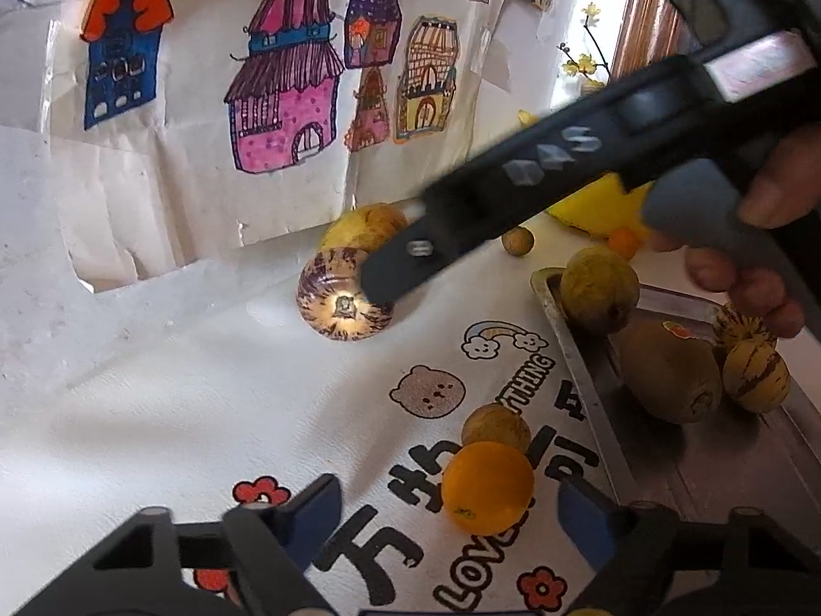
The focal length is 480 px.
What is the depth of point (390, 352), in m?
0.25
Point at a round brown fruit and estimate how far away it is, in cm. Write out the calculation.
Position in the image: (333, 306)
Edge pixels: (318, 253), (360, 339)
Apparent size = √((360 − 318)² + (339 − 253)²) = 96 px
True size ≈ 4.9 cm
Distance from the camera = focal length × true size ÷ apparent size = 480 × 4.9 ÷ 96 = 24.5 cm
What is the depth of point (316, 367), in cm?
23.0
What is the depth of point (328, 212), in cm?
28.4
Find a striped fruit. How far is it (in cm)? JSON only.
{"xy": [757, 381], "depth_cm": 25.0}
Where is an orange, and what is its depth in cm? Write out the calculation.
Position in the image: (486, 482)
Edge pixels: (465, 530), (507, 446)
Apparent size = √((507 − 465)² + (530 − 446)²) = 94 px
True size ≈ 3.4 cm
Distance from the camera = focal length × true size ÷ apparent size = 480 × 3.4 ÷ 94 = 17.4 cm
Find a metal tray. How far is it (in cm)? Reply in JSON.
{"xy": [782, 462], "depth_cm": 23.6}
